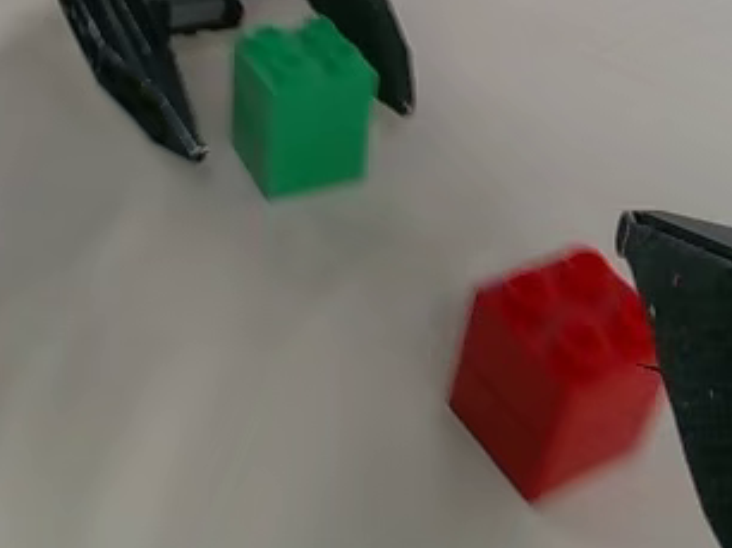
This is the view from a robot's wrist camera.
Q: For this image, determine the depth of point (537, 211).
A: around 28.0 cm
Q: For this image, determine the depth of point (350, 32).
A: around 30.8 cm
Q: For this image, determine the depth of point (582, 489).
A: around 21.3 cm
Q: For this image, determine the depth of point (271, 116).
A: around 25.1 cm
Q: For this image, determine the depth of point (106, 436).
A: around 20.9 cm
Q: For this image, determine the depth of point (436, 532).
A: around 20.2 cm
